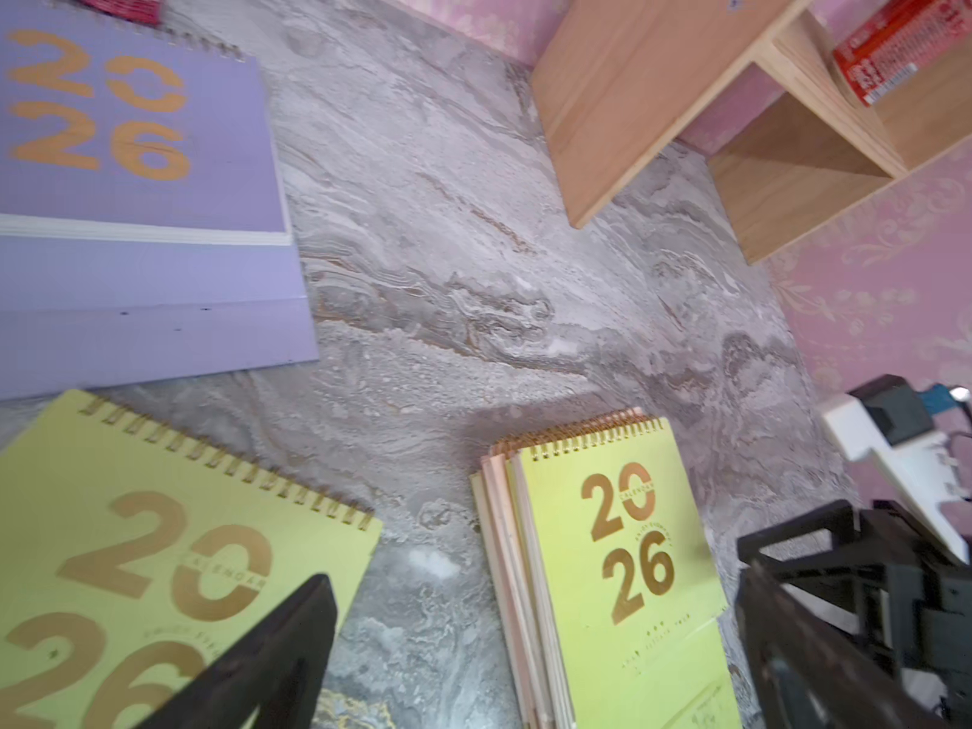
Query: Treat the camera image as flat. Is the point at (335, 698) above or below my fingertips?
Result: below
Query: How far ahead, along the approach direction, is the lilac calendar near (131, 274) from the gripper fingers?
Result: 14.4 cm
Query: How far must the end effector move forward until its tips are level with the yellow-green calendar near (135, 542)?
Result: 5.8 cm
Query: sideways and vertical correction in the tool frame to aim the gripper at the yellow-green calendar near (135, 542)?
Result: left by 17.0 cm / down by 5.5 cm
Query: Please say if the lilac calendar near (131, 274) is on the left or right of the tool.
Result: left
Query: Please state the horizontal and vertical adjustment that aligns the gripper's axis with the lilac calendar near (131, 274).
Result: left by 21.0 cm / up by 2.9 cm
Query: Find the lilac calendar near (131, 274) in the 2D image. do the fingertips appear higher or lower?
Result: lower
